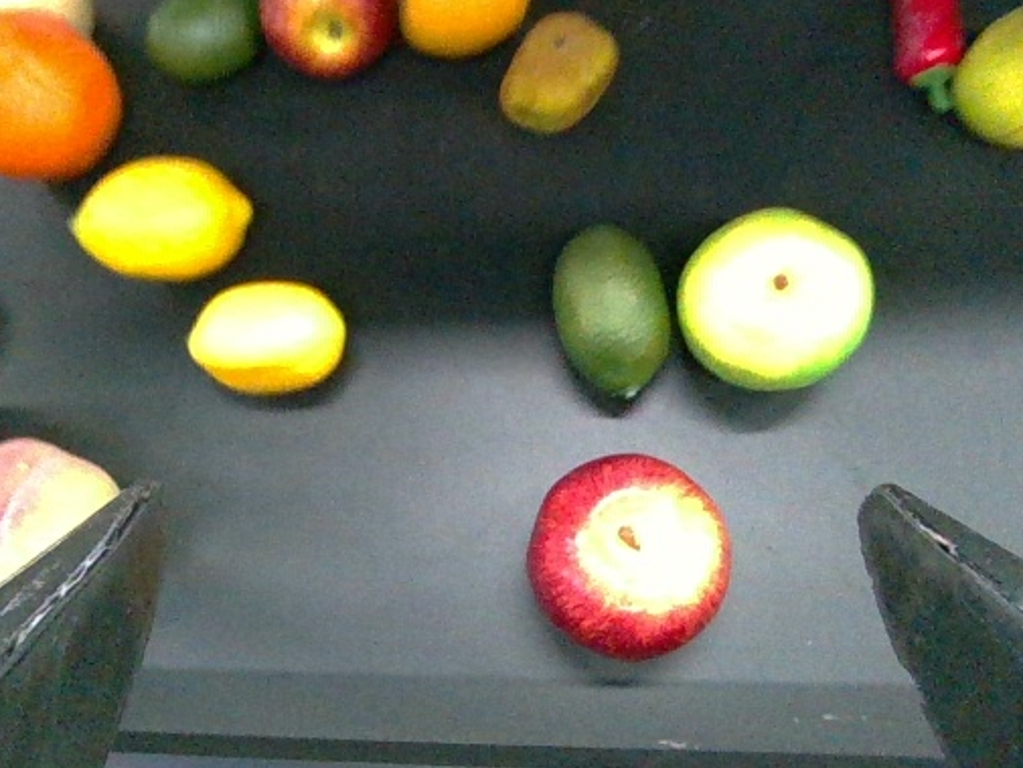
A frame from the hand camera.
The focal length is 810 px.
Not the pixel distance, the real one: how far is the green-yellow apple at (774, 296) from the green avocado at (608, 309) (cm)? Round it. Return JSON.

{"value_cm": 7}

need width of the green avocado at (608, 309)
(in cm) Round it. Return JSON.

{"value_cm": 5}

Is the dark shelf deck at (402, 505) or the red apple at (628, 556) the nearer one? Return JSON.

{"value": "red apple"}

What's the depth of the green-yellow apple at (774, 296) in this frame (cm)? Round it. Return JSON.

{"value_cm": 35}

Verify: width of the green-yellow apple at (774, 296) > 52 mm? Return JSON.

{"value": true}

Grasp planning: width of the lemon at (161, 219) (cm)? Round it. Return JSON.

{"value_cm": 8}

